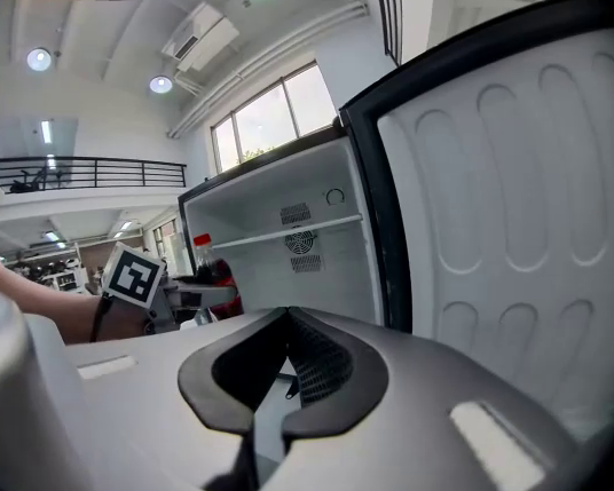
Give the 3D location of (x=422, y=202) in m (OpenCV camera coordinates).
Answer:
(0.109, -0.038, 0.147)

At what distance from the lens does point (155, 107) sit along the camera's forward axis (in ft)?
9.688

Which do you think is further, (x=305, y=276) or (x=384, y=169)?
(x=305, y=276)

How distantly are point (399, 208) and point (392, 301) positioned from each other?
0.104 meters

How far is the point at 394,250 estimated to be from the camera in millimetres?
174

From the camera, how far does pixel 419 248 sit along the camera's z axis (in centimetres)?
15.7

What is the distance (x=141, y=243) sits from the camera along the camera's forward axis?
5.053m

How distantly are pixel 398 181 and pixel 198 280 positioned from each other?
0.316m

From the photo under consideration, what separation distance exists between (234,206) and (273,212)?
0.389 feet

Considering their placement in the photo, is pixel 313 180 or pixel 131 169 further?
pixel 131 169

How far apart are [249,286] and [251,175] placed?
37.2cm

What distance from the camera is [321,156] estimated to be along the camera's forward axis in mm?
253

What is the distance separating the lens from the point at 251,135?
360.6cm

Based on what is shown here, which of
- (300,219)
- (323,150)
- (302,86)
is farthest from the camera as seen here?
(302,86)

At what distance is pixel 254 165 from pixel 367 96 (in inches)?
7.87

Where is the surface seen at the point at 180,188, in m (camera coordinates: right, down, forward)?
(-3.825, -1.675, 4.245)

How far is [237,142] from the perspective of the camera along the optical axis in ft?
12.410

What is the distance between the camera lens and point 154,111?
2.977m

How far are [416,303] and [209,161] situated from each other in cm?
525.5

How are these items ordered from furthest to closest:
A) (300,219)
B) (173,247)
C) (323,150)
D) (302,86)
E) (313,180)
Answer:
(173,247) > (302,86) > (300,219) > (313,180) > (323,150)

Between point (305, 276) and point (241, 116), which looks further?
point (241, 116)

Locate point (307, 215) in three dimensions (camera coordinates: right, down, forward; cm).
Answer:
(0.2, -8.2, 47.4)

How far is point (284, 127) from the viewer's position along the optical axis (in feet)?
10.631
